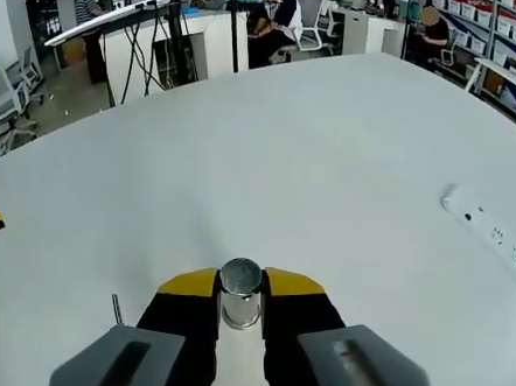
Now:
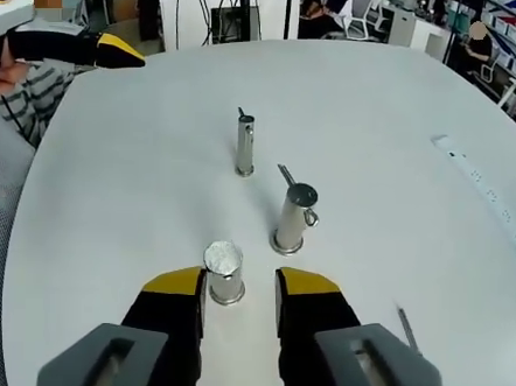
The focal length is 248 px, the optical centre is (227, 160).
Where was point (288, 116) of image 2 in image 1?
[225, 229]
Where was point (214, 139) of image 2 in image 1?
[113, 294]
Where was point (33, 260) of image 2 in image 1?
out of view
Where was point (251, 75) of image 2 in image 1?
[173, 149]
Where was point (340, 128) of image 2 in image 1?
[309, 236]
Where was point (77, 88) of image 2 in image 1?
out of view
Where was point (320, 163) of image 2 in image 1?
hidden
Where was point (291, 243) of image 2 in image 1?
out of view
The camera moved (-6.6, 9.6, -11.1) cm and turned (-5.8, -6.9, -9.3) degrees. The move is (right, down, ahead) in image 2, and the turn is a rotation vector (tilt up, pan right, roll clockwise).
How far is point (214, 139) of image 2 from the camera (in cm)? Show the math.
Same point in image 1: (113, 294)
Lens distortion: too large to triangulate
Depth by eye ≈ 28.3 cm
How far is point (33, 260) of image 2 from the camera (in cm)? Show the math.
Same point in image 1: out of view, so can't triangulate
Depth by eye ≈ 16.4 cm
